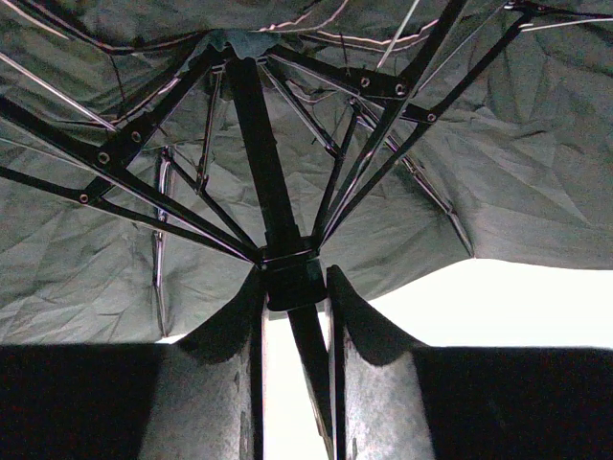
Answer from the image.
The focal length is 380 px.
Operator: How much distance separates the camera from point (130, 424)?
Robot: roughly 0.03 metres
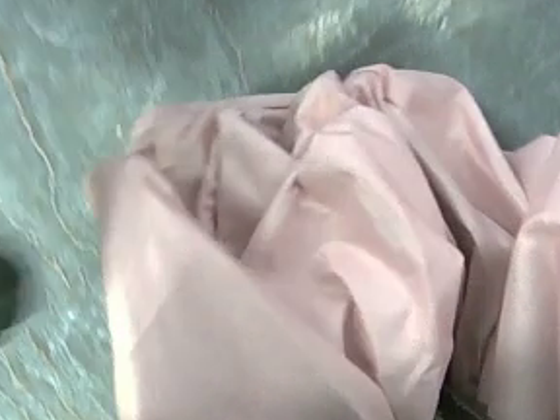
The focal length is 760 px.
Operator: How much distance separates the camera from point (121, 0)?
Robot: roughly 0.16 metres
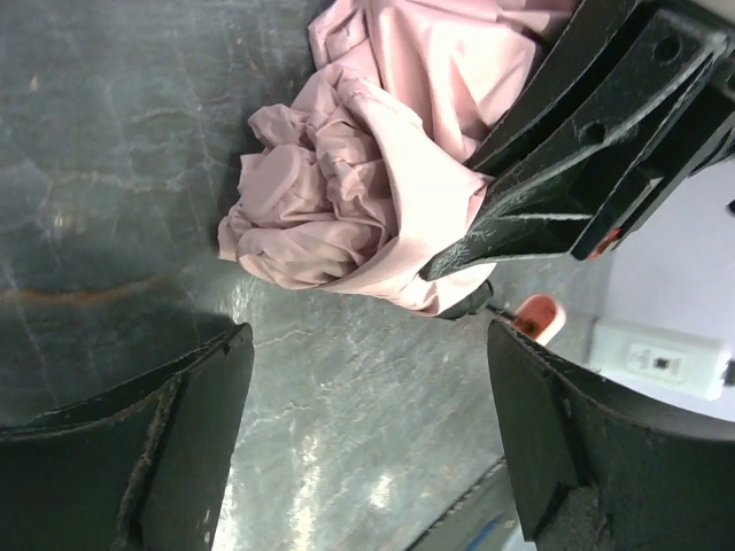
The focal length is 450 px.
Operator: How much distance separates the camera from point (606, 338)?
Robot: roughly 0.66 metres
